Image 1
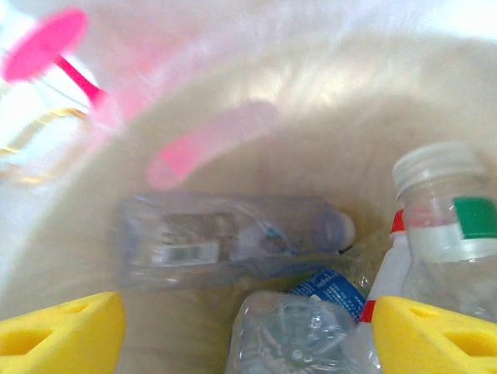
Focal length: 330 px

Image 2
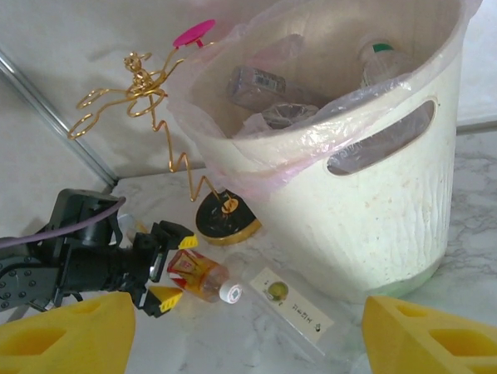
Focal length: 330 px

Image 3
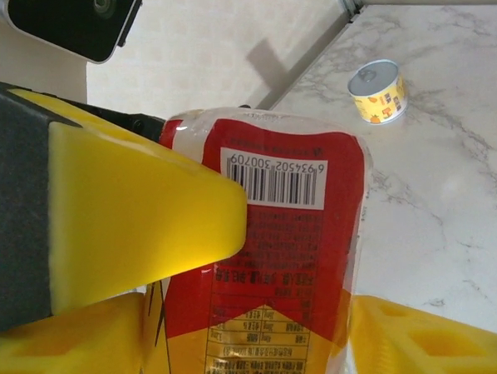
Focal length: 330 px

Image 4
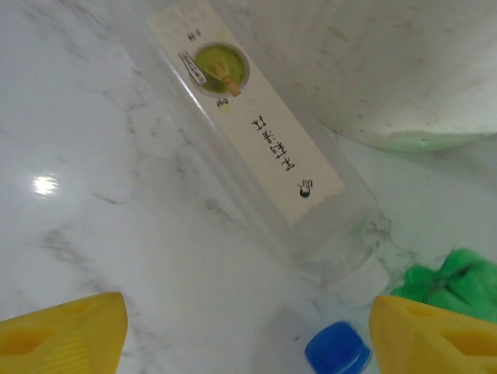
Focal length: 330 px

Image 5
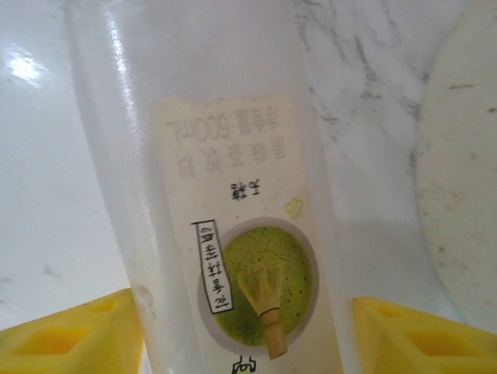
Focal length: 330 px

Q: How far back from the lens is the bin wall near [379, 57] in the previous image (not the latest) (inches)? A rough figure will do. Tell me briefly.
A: About 5 in from the camera.
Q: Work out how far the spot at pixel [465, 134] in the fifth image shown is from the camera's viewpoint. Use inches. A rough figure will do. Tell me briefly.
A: Maybe 4 in.
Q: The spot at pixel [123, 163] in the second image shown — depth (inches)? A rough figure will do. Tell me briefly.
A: 37 in.
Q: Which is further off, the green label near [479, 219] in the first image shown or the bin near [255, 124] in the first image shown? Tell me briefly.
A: It's the bin.
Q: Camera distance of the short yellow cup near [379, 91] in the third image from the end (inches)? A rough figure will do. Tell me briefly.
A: About 18 in from the camera.
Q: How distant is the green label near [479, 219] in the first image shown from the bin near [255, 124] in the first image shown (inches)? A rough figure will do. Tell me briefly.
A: roughly 5 in
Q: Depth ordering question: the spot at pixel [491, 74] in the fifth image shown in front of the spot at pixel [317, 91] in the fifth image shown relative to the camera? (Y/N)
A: Y
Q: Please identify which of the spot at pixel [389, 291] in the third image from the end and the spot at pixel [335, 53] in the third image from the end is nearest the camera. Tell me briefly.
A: Pretty sure it's the spot at pixel [389, 291] in the third image from the end.
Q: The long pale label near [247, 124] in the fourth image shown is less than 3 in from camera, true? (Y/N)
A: N
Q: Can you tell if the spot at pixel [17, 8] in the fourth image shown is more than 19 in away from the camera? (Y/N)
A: N
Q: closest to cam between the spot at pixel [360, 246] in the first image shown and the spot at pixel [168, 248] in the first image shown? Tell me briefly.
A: The spot at pixel [168, 248] in the first image shown sits closer.
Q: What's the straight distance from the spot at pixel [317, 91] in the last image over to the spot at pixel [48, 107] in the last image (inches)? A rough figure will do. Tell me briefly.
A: About 4 in apart.
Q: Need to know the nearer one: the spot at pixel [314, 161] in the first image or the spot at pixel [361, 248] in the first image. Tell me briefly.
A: The spot at pixel [314, 161] in the first image is nearer the lens.
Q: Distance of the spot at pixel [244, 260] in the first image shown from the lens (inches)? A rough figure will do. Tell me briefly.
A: The depth is 7 in.
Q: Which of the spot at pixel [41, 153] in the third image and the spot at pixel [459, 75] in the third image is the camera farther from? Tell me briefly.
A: The spot at pixel [459, 75] in the third image.
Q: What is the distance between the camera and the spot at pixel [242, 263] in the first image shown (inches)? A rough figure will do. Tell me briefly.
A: Roughly 7 in.
